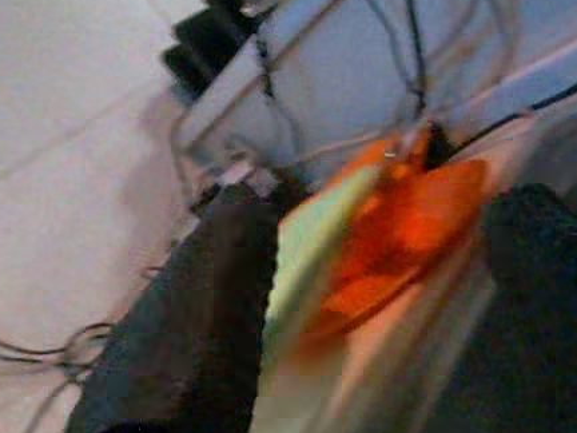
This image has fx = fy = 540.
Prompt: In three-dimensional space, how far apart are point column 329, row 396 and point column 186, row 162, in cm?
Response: roughly 65.1 centimetres

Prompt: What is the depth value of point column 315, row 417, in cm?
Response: roughly 31.5 centimetres

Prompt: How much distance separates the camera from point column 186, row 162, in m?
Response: roughly 0.914 metres

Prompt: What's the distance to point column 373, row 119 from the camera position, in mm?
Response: roughly 584 millimetres

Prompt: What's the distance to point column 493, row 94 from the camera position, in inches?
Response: roughly 18.7 inches

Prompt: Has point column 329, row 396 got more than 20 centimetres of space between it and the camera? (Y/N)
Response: Y

